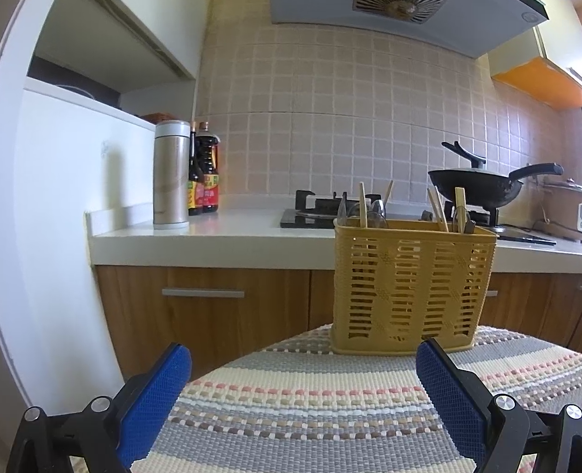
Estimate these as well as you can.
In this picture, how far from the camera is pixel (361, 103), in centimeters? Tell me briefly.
Roughly 93.8 cm from the viewpoint.

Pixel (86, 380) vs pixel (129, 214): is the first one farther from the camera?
Nope

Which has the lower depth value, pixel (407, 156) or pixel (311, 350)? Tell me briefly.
Pixel (311, 350) is nearer.

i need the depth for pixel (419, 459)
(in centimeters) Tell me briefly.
14.3 cm.

